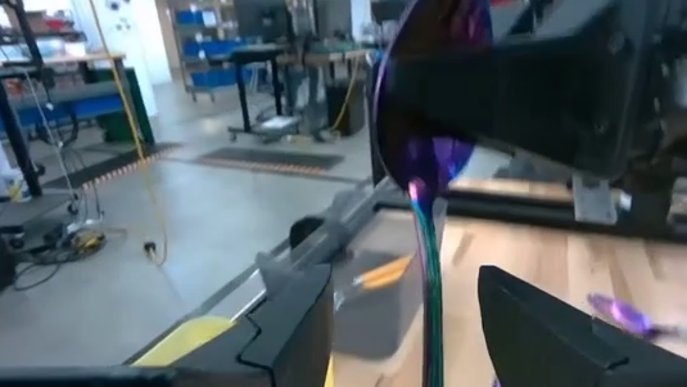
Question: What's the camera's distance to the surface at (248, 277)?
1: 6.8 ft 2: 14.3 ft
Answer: 1

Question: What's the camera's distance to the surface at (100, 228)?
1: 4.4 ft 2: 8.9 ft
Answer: 2

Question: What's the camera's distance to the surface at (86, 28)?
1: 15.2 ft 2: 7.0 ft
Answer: 1

